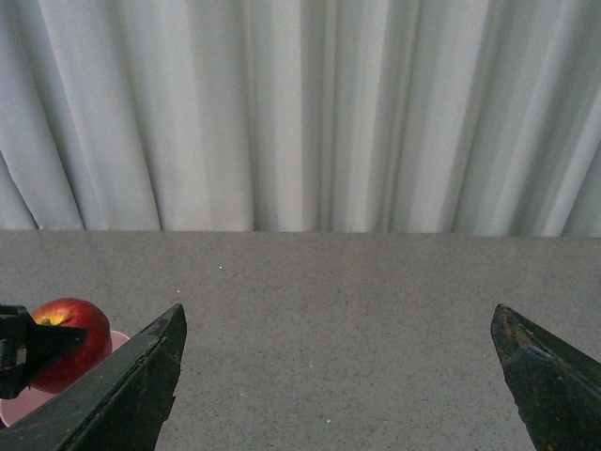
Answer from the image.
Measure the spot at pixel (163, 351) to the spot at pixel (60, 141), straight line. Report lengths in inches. 26.8
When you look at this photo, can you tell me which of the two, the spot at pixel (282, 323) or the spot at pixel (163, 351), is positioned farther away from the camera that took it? spot at pixel (282, 323)
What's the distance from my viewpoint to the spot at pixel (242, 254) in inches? 25.1
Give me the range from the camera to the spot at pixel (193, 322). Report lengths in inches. 19.6
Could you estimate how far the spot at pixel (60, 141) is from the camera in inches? 24.6
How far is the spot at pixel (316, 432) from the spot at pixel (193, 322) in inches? 8.6
